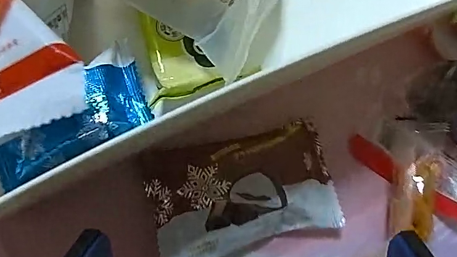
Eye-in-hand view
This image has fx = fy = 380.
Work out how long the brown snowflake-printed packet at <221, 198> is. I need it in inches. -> 3.1 in.
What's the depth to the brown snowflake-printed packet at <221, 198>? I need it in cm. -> 15.5 cm.
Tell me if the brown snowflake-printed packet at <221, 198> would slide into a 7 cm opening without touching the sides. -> Yes.
